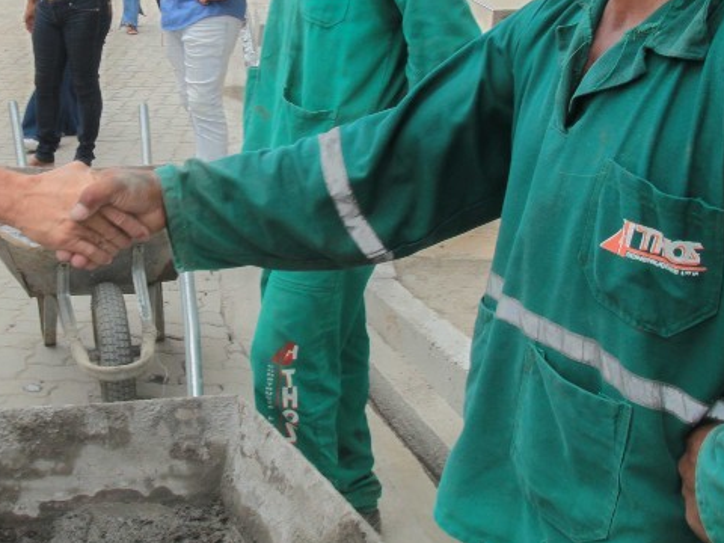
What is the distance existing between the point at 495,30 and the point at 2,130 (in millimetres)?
6920

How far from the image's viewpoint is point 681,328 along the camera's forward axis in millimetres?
1666

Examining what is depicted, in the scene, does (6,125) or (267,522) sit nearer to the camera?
(267,522)

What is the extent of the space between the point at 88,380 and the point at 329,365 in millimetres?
1642

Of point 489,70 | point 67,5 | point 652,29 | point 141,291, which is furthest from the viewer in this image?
point 67,5

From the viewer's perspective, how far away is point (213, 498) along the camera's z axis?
3.00 meters

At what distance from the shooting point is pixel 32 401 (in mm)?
4658

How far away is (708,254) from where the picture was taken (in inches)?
64.3

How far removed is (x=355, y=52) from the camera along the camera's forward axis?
335cm

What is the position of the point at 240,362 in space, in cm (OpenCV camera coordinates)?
(-47, 35, 510)

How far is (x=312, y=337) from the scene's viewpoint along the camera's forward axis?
343 centimetres

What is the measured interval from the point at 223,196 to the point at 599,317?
66 centimetres

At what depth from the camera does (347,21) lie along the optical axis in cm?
334

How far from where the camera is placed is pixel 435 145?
6.70 ft

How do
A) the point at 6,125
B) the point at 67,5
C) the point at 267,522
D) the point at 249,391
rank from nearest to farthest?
the point at 267,522
the point at 249,391
the point at 67,5
the point at 6,125

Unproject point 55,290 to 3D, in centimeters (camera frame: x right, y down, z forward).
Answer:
(-104, 7, 438)

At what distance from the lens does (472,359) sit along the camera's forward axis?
2010 millimetres

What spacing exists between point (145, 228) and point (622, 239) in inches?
34.8

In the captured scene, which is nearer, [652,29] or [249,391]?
[652,29]

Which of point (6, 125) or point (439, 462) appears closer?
point (439, 462)

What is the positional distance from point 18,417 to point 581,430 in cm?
146

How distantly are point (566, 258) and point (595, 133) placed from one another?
0.17 metres

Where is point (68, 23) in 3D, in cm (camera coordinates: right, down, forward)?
(-163, -138, 711)
